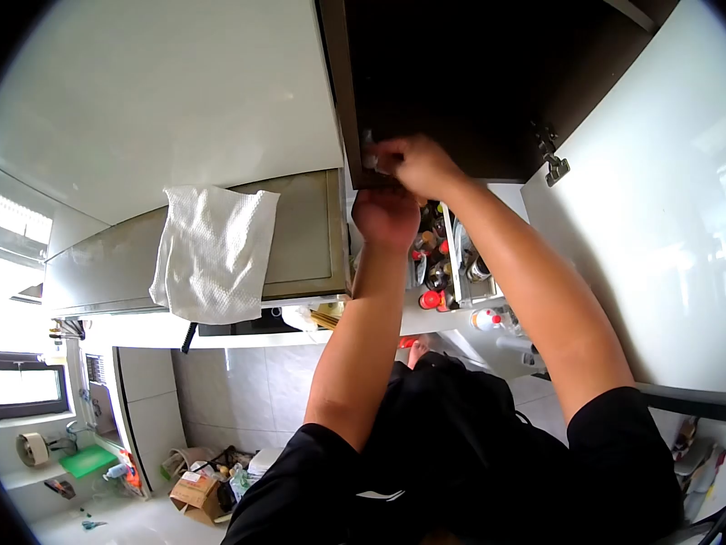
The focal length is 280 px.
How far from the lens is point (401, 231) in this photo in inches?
15.76

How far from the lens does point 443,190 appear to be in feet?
1.070

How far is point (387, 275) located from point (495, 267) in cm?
14.4

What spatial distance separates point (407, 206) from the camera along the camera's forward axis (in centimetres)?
42.9

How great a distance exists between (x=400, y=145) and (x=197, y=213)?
288 mm

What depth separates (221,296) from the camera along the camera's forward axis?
0.309 metres

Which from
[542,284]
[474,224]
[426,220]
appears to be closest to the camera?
[542,284]

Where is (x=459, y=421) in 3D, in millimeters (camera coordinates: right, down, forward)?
(116, 182, 291)

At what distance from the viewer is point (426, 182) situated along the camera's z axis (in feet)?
1.093

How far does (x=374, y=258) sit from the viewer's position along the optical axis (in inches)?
15.15

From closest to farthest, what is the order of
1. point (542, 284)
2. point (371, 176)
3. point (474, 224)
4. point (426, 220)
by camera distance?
point (542, 284) → point (474, 224) → point (371, 176) → point (426, 220)

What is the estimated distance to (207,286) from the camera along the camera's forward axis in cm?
31.1

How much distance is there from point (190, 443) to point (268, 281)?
6.776 feet

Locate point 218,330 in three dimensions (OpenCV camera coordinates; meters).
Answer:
(-0.676, 0.261, 1.157)

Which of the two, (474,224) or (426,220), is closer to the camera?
(474,224)

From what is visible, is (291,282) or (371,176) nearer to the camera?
(291,282)

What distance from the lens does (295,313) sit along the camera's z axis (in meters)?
1.000

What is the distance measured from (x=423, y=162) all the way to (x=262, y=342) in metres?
1.099

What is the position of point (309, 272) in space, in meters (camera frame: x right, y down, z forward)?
(-0.061, 0.000, 0.318)

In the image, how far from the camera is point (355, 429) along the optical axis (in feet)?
1.018

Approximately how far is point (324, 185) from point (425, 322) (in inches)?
32.09

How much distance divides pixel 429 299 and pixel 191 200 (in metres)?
0.830
